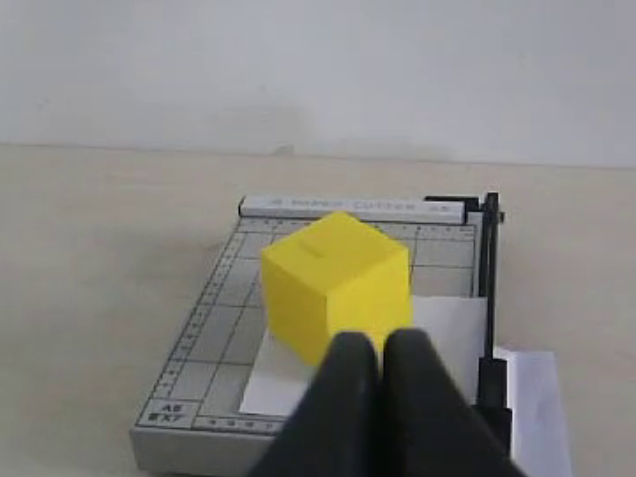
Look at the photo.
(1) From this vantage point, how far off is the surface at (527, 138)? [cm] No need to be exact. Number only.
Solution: 73
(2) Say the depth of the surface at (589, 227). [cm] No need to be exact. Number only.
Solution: 65
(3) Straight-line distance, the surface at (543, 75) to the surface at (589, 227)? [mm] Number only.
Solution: 131
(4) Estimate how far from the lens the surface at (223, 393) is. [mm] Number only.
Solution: 494
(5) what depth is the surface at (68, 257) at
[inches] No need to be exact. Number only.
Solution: 27
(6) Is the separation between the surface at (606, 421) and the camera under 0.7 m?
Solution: Yes.
